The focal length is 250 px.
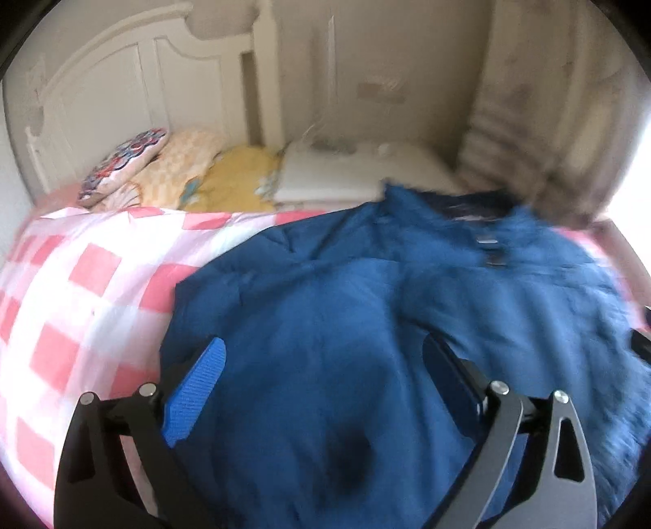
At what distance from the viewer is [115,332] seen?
165mm

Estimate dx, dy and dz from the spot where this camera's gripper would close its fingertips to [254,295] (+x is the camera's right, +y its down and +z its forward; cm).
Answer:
(-4.5, -1.9, 2.4)

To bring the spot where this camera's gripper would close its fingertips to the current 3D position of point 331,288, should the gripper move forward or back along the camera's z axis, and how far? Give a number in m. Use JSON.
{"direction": "forward", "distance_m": 0.024}

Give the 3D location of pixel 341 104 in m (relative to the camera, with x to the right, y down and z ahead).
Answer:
(0.054, -0.590, 0.765)

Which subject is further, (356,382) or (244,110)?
(244,110)

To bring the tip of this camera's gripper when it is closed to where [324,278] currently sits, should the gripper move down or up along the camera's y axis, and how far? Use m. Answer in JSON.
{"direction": "up", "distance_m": 0.029}

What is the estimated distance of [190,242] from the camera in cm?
24.2

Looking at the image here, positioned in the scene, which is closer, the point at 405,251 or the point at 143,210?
the point at 405,251

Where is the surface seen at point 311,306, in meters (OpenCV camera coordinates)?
(-0.009, 0.021, 0.146)

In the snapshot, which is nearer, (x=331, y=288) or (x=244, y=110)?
(x=331, y=288)

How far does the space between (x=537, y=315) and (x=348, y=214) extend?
0.618 feet

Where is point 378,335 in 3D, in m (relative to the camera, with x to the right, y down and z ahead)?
(0.028, 0.036, 0.134)

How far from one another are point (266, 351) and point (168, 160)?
28.98 inches

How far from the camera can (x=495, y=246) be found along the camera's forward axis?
0.21m

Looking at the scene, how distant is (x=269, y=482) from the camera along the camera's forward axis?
0.08 metres

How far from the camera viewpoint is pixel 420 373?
0.12 m

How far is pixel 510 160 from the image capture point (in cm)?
54.6

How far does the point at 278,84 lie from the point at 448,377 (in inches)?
35.61

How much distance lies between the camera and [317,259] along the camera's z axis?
190 mm

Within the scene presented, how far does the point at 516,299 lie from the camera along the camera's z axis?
0.463ft

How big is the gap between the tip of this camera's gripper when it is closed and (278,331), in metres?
0.03

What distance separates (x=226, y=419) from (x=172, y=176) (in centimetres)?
68.1

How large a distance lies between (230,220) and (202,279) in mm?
118

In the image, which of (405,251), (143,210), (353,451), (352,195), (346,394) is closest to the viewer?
(353,451)

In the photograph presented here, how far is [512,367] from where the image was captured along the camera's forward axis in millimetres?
109

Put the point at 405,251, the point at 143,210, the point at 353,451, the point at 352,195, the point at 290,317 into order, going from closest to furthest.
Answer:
the point at 353,451 < the point at 290,317 < the point at 405,251 < the point at 143,210 < the point at 352,195
